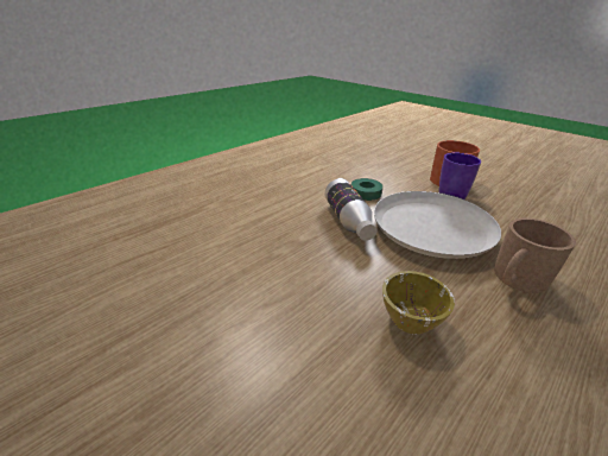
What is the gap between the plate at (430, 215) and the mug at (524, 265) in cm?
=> 1.2 centimeters
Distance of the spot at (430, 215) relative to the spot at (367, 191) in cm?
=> 12.6 centimeters
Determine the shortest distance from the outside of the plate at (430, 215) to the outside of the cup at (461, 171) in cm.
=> 1.1 centimeters
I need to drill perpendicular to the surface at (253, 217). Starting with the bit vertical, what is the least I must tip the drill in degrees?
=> 0 deg
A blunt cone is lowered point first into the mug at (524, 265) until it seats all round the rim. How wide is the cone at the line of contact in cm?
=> 6.7 centimeters
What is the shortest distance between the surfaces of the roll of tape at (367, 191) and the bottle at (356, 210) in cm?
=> 2.5 centimeters
